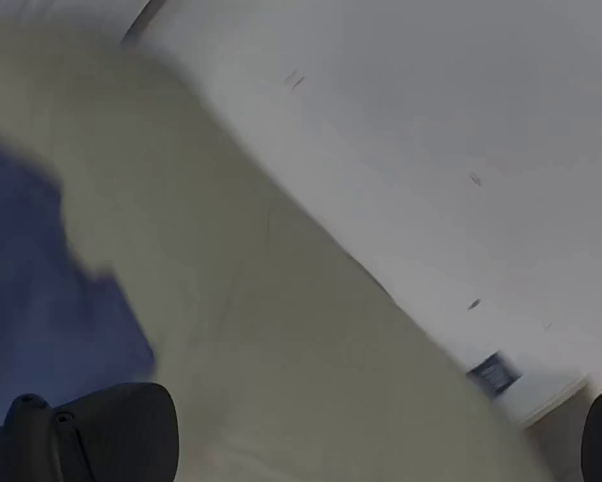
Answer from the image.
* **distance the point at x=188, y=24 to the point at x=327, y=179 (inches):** 30.3
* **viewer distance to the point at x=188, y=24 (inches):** 45.0
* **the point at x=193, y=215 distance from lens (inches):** 23.6
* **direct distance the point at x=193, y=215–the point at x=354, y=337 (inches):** 17.5
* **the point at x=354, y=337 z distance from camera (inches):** 31.8
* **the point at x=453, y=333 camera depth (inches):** 46.6
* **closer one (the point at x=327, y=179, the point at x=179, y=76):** point at x=179, y=76
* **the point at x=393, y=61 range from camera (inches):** 39.8
